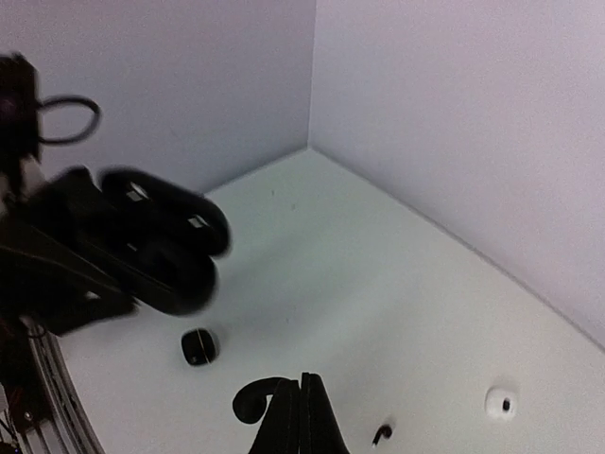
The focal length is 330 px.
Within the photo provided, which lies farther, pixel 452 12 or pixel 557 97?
pixel 452 12

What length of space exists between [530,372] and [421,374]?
197mm

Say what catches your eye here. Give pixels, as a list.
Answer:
- black earbud [253, 404]

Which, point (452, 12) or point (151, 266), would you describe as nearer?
point (151, 266)

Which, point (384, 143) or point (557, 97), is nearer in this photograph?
point (557, 97)

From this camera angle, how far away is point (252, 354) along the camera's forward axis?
1.374 feet

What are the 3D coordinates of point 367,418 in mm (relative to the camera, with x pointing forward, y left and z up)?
(358, -91, -242)

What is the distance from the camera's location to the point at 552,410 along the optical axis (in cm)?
33.3

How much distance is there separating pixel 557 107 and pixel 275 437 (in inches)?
21.88

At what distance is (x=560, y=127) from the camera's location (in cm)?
37.3

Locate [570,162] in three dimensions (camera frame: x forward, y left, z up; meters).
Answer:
(0.383, -0.439, 0.105)

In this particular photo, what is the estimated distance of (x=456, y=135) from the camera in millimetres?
534

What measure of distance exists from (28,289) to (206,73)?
0.531 meters

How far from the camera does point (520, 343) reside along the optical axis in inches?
16.57

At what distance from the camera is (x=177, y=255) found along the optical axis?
10.9 centimetres

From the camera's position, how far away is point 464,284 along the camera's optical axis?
1.660 feet

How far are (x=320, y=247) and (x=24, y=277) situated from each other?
0.472m

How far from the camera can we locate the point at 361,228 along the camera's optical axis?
59.3 centimetres
